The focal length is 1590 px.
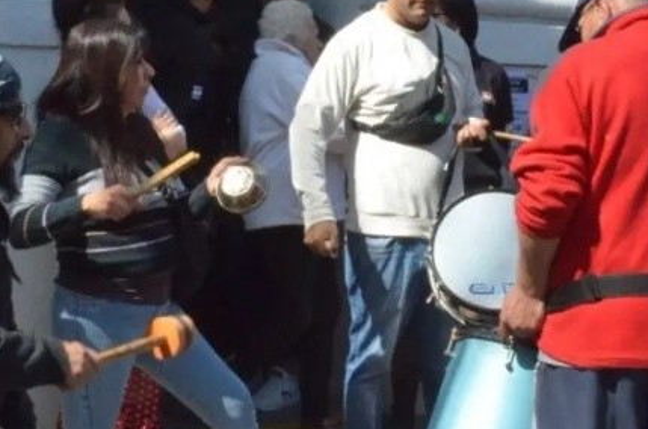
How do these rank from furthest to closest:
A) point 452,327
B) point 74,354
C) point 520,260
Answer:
point 452,327, point 520,260, point 74,354

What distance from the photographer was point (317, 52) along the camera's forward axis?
6.21 metres

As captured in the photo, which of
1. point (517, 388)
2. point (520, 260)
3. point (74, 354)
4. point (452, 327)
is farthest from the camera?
point (452, 327)

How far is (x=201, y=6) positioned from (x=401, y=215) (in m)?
1.31

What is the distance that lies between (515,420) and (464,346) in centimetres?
27

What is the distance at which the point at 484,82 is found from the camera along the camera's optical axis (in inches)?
248

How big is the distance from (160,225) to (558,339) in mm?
1332

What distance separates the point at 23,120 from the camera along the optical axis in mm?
3381

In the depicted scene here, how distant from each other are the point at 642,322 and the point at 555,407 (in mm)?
299

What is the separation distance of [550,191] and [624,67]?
1.05 feet

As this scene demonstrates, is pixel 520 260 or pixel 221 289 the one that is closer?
pixel 520 260

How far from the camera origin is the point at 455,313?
177 inches

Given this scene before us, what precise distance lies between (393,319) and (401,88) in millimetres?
744

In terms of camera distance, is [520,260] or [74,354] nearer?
[74,354]

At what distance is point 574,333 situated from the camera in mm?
3619

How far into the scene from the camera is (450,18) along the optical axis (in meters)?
6.40

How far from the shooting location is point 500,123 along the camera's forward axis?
6371mm

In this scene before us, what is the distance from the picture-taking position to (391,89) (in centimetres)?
515

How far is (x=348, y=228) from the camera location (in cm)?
523

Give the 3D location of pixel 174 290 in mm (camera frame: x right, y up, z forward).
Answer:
(-443, -226, 4709)

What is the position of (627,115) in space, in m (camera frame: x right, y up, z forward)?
(0.66, 0.22, 3.51)

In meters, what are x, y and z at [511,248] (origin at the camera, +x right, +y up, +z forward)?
(0.53, -0.10, 4.52)

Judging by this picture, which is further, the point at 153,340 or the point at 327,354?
the point at 327,354
